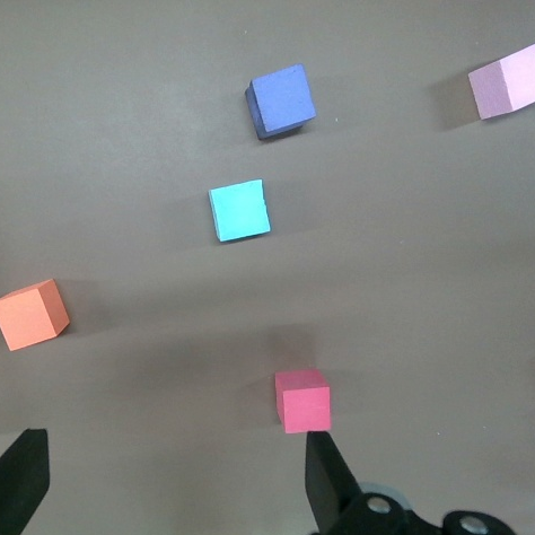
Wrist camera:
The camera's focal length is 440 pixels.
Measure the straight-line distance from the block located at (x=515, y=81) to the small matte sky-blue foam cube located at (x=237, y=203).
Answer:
Around 33.6 centimetres, point to point.
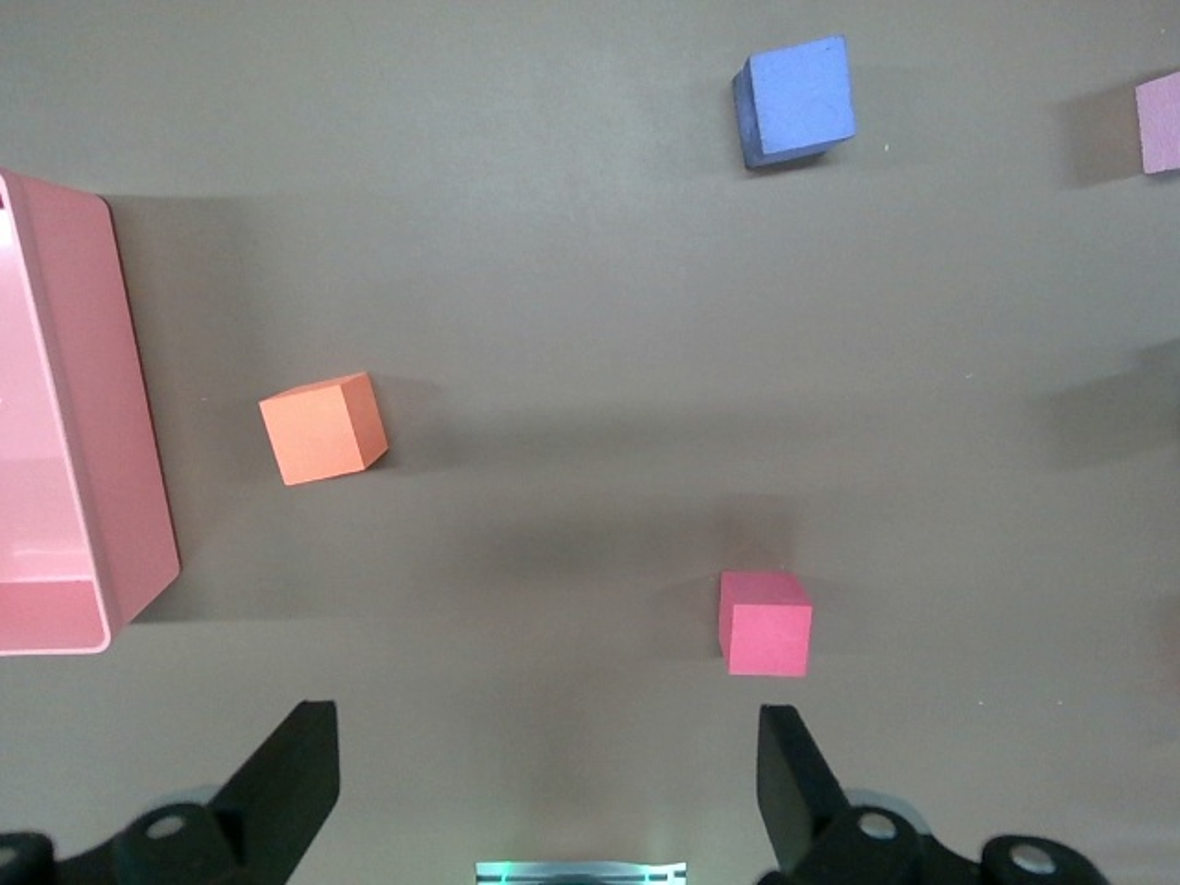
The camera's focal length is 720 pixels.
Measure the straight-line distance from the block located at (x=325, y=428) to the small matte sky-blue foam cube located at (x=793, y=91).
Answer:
Around 37.5 centimetres, point to point.
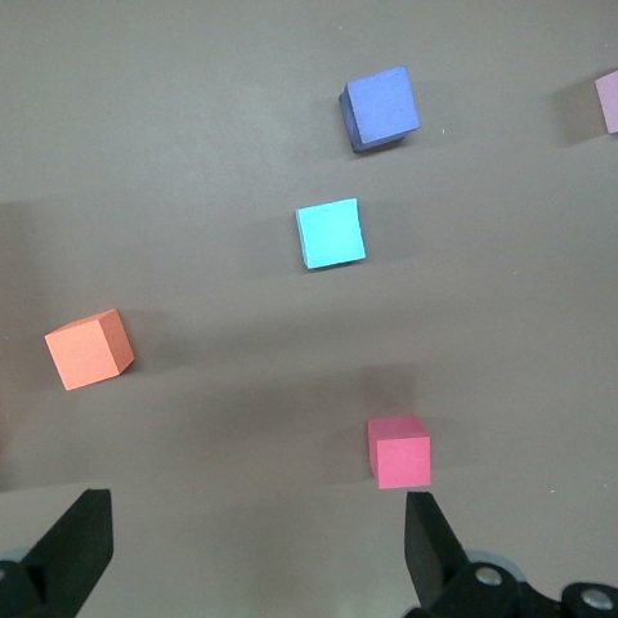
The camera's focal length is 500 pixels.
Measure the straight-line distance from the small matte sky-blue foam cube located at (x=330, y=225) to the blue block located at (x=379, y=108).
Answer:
Around 11.9 centimetres, point to point.
